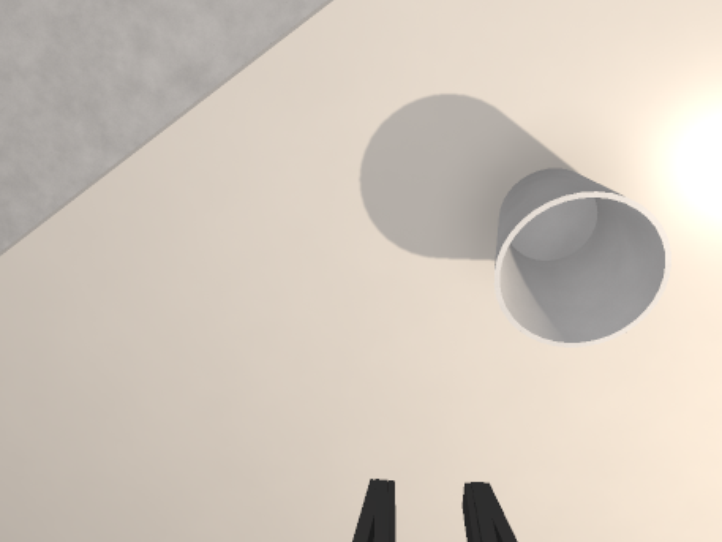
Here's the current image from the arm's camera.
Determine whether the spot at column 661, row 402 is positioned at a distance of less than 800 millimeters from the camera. yes
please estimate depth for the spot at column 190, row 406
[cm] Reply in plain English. Relative to the camera, the spot at column 190, row 406 sits at a depth of 49.7 centimeters.
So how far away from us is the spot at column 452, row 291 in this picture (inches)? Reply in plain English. Measured from the camera, the spot at column 452, row 291 is 17.5 inches away.
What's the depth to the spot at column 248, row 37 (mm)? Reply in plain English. From the viewpoint of this photo, the spot at column 248, row 37 is 1211 millimeters away.
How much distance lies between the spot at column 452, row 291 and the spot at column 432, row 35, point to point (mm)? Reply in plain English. Measured in 3D, the distance from the spot at column 452, row 291 to the spot at column 432, row 35 is 162 millimeters.
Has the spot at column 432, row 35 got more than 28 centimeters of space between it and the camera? yes
